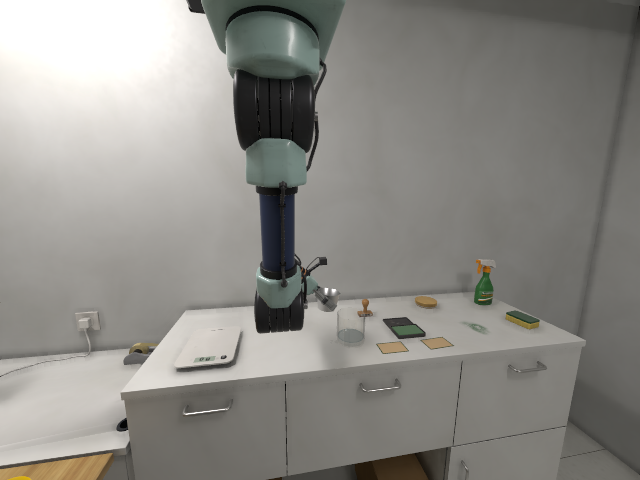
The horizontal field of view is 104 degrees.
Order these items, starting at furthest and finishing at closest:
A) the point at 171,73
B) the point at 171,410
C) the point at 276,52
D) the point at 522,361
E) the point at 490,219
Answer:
the point at 490,219 > the point at 171,73 > the point at 522,361 > the point at 171,410 > the point at 276,52

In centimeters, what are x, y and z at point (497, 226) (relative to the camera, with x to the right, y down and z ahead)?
(95.8, -7.3, 135.4)

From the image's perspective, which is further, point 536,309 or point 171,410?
point 536,309

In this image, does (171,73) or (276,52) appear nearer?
(276,52)

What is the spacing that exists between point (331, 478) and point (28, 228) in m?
1.774

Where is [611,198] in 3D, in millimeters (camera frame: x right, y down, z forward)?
(1635, -233, 1407)

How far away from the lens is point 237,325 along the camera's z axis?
1.009 metres

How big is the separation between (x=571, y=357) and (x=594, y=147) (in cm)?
119.3

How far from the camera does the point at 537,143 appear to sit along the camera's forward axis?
1313mm

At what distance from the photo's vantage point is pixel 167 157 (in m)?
1.030

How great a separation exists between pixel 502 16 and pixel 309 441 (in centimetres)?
193.7

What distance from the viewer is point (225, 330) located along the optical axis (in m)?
0.936

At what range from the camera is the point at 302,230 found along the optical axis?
46.28 inches

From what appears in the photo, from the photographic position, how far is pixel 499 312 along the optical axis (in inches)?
44.87

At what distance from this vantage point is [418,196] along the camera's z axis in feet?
4.092

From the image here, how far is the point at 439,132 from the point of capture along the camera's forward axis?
1212 millimetres

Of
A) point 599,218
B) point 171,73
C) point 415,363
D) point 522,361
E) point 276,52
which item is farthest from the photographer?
point 599,218

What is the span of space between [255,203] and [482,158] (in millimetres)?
1151

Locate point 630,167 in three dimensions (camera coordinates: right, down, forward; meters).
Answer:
(1.645, -0.384, 1.329)

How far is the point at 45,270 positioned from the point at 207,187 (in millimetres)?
728

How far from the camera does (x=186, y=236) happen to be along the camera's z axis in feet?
3.585

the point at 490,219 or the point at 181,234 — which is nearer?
the point at 181,234

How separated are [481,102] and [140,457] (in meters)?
1.892
